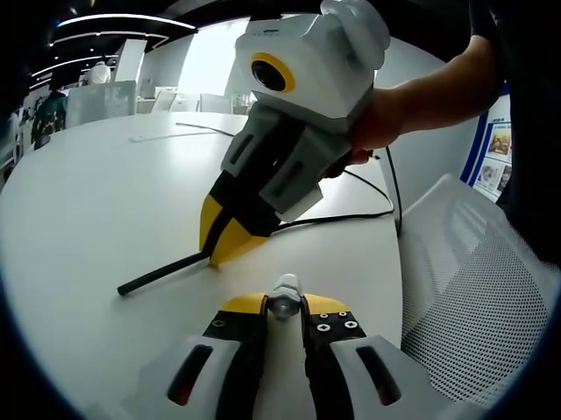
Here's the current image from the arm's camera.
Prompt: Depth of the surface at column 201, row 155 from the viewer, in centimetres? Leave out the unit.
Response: 34.1

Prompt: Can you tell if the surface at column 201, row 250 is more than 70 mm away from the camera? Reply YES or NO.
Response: YES

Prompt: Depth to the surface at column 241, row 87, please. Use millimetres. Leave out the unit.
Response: 2777

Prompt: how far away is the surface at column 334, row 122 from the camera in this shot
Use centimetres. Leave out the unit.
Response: 9.2

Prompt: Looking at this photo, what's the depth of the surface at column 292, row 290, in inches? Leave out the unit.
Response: 4.8

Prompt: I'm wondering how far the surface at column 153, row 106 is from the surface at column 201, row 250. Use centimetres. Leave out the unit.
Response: 274.0

